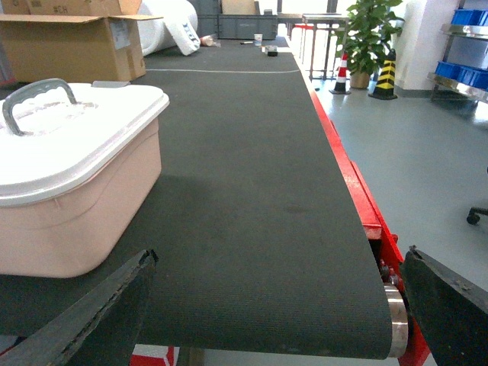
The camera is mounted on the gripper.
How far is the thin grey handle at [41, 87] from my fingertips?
418 millimeters
